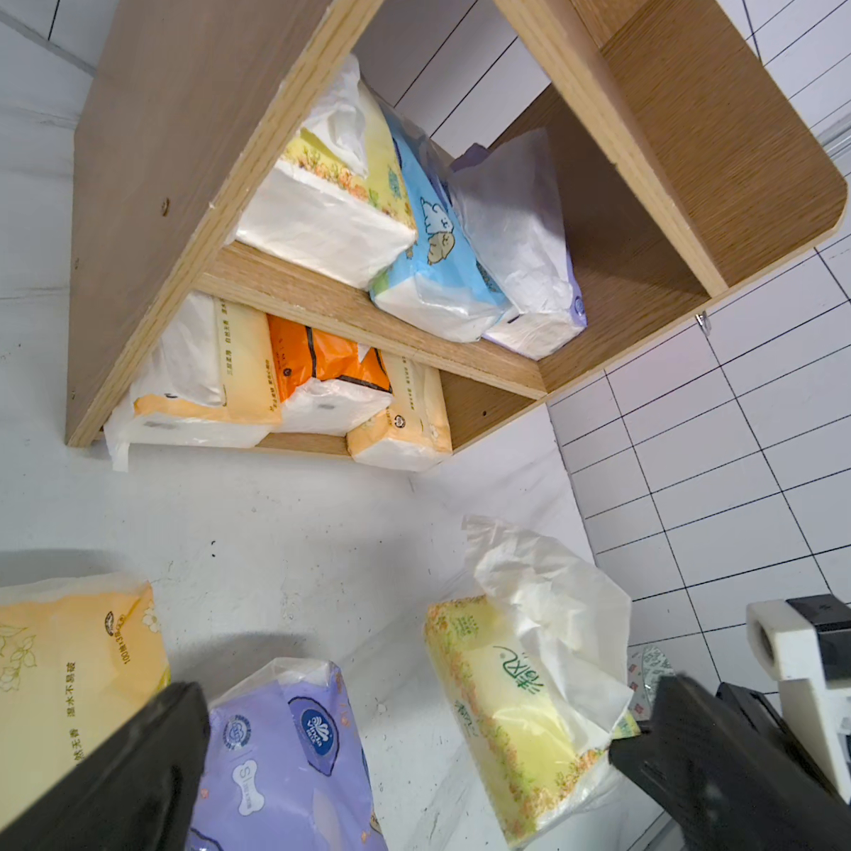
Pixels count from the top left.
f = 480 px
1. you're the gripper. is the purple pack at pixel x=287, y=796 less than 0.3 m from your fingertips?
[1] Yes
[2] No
[1] Yes
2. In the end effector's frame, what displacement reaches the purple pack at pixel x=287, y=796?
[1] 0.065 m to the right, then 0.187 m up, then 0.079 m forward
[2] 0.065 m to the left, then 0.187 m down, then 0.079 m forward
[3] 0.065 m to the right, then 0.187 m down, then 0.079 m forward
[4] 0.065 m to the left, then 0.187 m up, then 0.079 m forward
[2] 0.065 m to the left, then 0.187 m down, then 0.079 m forward
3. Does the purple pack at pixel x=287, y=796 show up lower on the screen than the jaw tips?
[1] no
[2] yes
[2] yes
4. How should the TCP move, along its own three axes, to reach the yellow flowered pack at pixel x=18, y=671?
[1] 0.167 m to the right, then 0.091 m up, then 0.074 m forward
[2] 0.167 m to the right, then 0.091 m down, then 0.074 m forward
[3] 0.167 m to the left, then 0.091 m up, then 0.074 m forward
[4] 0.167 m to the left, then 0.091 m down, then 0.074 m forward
[4] 0.167 m to the left, then 0.091 m down, then 0.074 m forward
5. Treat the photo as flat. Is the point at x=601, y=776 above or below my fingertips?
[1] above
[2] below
[2] below
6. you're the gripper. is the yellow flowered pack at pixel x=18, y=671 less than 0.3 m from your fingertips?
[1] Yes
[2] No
[1] Yes
